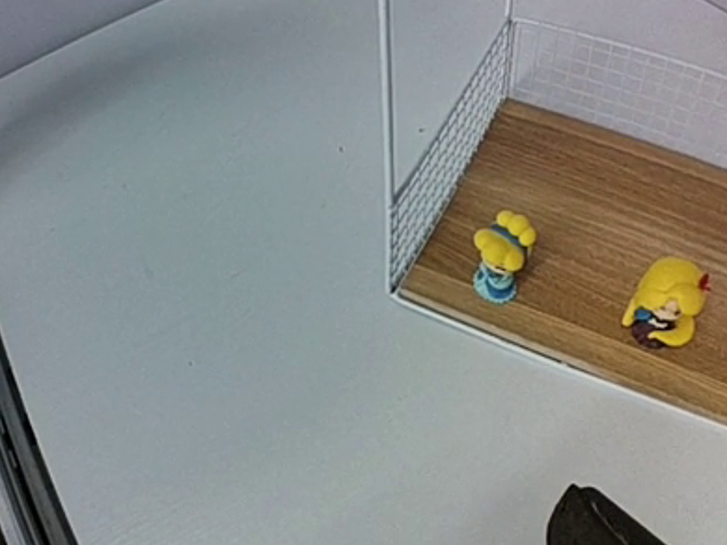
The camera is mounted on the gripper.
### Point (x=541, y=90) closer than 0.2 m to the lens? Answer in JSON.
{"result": false}

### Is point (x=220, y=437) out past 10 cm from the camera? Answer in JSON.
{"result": true}

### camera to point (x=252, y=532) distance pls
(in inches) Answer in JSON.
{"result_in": 11.9}

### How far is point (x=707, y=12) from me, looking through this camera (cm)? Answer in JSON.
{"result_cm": 55.0}

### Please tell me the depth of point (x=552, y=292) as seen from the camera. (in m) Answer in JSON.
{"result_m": 0.363}

